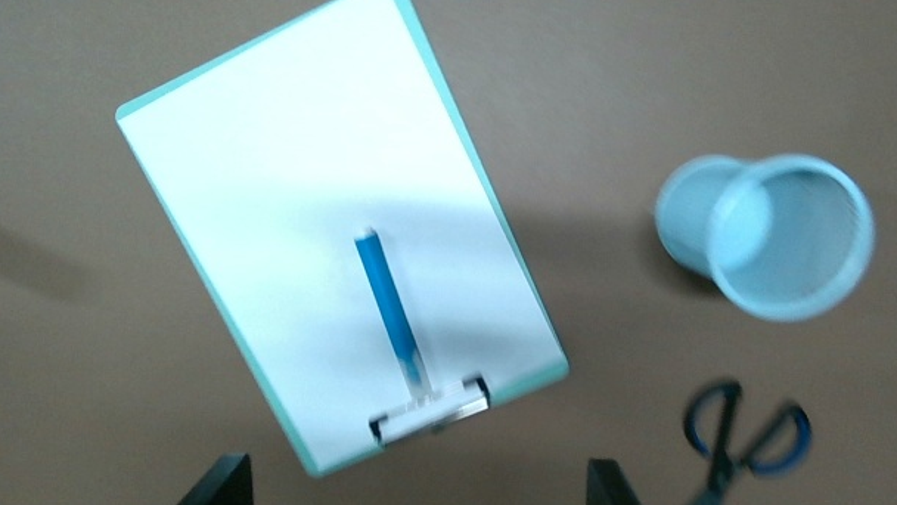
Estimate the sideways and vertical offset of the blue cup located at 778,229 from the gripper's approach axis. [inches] right by 9.0, up by 2.3
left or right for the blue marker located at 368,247 left
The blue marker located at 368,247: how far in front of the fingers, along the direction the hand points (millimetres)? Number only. 245
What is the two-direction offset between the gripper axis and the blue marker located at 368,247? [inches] left by 2.1, up by 1.7
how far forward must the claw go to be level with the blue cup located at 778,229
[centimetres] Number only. 23.1
